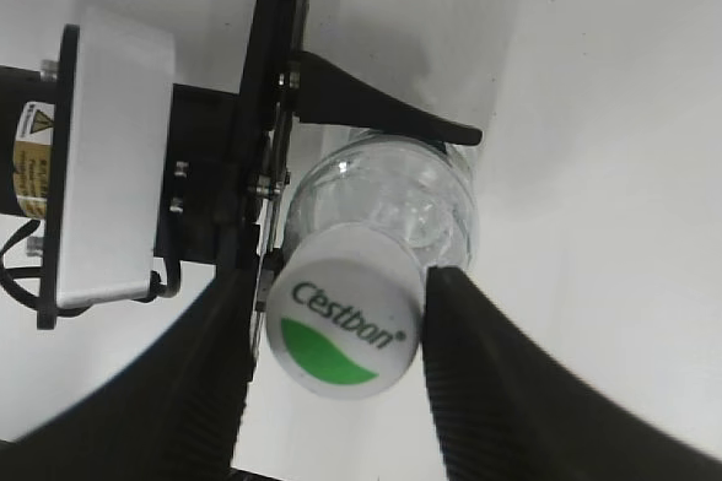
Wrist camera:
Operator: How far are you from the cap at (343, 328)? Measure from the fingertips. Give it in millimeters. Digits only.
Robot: 9
